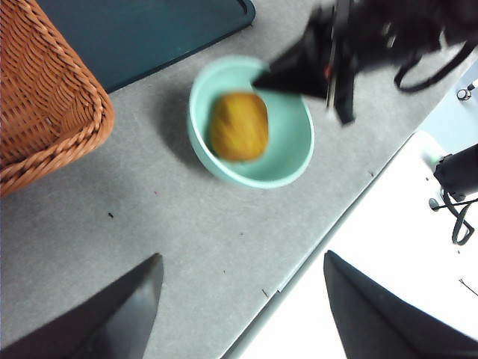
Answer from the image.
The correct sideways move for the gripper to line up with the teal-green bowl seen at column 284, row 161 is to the right.
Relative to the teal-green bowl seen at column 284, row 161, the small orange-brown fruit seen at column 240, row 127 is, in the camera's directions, 0.046 m left, 0.030 m up and 0.033 m back.
